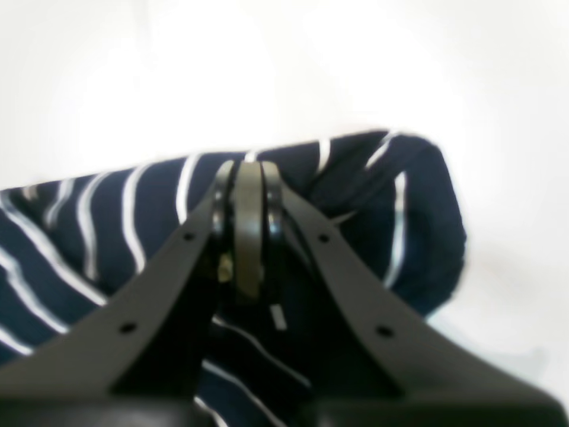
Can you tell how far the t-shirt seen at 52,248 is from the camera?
0.154 meters
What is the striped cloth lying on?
The striped cloth is lying on a plain white surface.
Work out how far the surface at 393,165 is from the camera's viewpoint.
0.132 meters
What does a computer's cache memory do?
It keeps frequently used data close to the processor so it can be reached faster.
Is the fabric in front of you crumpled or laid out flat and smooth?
Crumpled
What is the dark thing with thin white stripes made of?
Fabric
